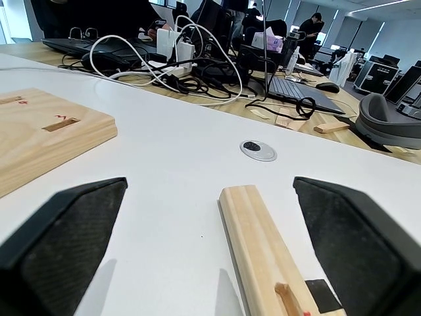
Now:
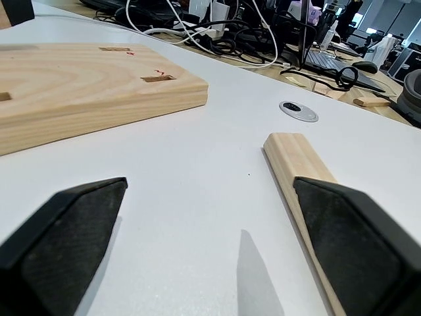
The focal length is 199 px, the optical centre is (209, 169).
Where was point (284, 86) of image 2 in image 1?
[246, 123]
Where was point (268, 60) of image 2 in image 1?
[234, 93]
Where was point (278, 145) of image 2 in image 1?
[229, 202]
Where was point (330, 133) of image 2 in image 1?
[288, 171]
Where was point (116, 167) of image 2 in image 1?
hidden
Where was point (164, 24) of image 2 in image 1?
[131, 67]
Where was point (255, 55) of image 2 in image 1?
[222, 89]
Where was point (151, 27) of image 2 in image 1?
[118, 70]
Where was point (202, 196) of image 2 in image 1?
[150, 273]
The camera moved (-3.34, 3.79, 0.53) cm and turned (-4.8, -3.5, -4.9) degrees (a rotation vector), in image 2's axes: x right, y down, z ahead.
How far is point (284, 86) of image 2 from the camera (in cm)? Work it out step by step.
In image 1: (246, 123)
Lens distortion: small
With the camera's turn undone = (246, 123) rotated by (4.8, 3.5, 4.9) degrees = (264, 108)
Disparity in y = 108 - 86 = 22 px
Pixels from centre = 108 - 169 = -61 px
Depth = (focal length * move down - pixels from centre * move ahead) / disparity = (199 * 3.79 - (-61) * 0.53) / 22 = (754.21 - (-32.33)) / 22 = 786.54 / 22 = 35.8 cm
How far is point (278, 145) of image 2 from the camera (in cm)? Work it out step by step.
In image 1: (229, 202)
Lens distortion: small
With the camera's turn undone = (229, 202) rotated by (4.8, 3.5, 4.9) degrees = (239, 187)
Disparity in y = 187 - 145 = 42 px
Pixels from centre = 187 - 169 = 18 px
Depth = (focal length * move down - pixels from centre * move ahead) / disparity = (199 * 3.79 - 18 * 0.53) / 42 = (754.21 - 9.54) / 42 = 744.67 / 42 = 17.7 cm
